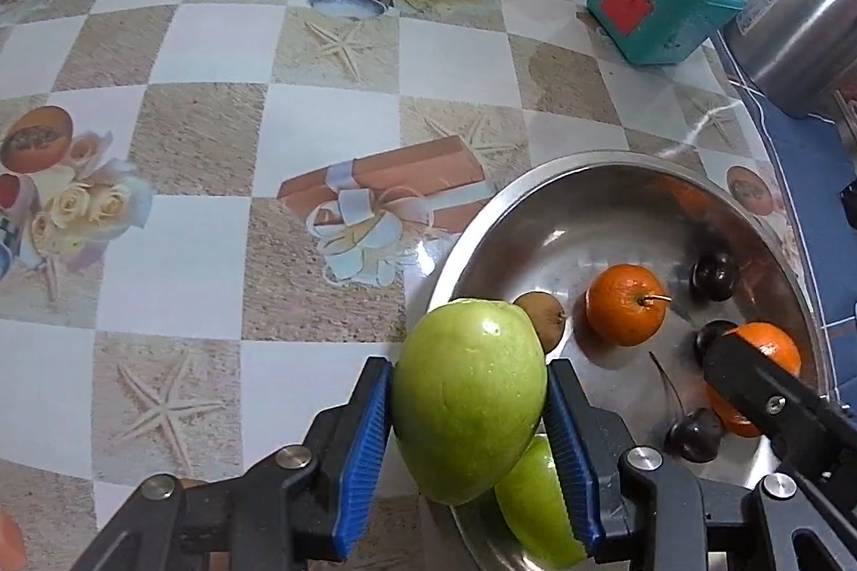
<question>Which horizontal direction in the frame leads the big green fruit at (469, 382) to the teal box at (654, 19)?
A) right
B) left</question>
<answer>A)</answer>
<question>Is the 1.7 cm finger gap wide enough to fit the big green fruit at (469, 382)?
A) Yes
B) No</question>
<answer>B)</answer>
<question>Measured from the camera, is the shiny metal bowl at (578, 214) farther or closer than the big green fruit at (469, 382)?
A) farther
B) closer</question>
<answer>A)</answer>
